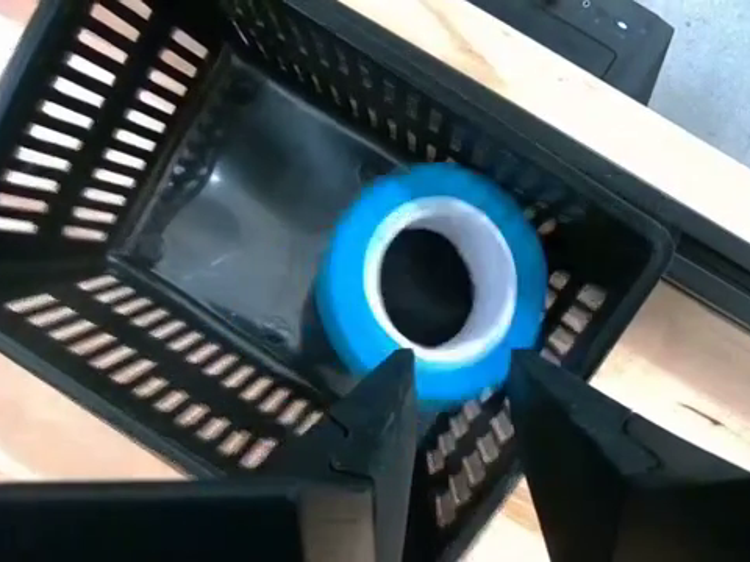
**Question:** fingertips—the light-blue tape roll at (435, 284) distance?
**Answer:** About 5.8 cm

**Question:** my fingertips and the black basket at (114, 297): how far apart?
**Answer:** About 11.7 cm

